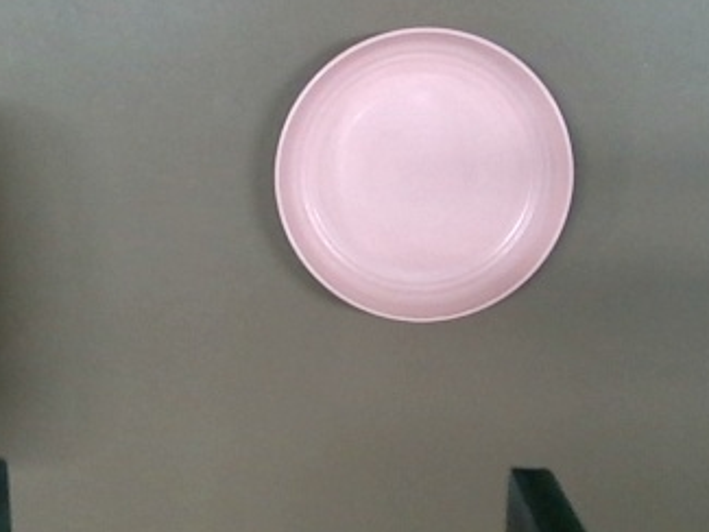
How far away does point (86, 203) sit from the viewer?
58.4 cm

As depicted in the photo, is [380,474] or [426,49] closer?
[426,49]

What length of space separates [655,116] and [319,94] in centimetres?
23.2

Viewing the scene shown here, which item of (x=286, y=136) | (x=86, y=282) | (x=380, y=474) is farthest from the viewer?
(x=380, y=474)

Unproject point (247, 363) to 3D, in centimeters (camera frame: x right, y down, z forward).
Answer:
(-7.8, 6.9, 61.7)

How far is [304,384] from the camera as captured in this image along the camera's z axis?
0.622 metres

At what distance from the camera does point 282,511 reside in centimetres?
64.6

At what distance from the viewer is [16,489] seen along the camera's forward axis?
2.079ft

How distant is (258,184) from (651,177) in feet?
0.896

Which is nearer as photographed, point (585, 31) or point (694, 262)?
point (585, 31)

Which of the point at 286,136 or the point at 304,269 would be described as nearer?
the point at 286,136

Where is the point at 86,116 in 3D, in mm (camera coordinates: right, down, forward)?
(-186, -103, 569)

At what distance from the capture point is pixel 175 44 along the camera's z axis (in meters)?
0.560

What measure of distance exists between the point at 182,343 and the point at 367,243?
0.152 m

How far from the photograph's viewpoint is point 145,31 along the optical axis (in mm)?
557

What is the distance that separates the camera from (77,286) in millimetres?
598

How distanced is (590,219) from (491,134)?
0.305 feet

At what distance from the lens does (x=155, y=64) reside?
562 mm

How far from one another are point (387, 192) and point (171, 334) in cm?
18.5

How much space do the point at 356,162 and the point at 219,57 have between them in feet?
0.388

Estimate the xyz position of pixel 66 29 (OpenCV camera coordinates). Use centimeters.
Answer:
(-19.6, -16.1, 55.4)

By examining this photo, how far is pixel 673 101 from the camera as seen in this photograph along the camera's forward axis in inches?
22.90

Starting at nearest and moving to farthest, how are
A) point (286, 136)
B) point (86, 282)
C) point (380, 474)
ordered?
point (286, 136) < point (86, 282) < point (380, 474)
